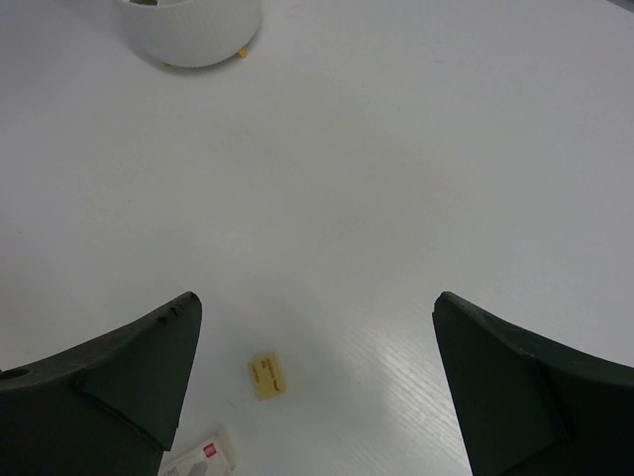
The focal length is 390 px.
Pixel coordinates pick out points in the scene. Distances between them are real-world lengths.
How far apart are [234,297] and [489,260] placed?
23.0cm

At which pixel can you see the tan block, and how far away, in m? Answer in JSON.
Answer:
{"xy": [265, 376], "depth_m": 0.315}

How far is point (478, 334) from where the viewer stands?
0.107 metres

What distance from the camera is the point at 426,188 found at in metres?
0.370

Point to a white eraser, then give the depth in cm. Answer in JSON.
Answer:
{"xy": [203, 459], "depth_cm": 29.5}

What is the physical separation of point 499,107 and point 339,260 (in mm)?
230

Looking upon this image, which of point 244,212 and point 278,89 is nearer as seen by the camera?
point 244,212

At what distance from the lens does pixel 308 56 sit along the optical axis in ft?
1.412

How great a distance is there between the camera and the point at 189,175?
1.282ft

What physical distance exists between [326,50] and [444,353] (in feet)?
1.277

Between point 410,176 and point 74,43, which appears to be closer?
point 410,176

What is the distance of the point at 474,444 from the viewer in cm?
11.1

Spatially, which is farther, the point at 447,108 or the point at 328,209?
the point at 447,108

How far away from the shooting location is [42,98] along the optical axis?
0.434 m

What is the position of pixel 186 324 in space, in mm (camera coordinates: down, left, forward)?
(29, 46, 132)

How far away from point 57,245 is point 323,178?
0.266 metres

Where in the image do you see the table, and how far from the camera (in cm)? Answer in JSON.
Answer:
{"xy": [397, 148], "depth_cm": 38.6}

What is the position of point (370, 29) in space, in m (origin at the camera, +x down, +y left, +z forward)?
(-0.239, -0.056, 0.438)

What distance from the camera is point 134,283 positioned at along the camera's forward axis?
35.8 cm

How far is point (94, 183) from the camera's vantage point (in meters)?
0.395
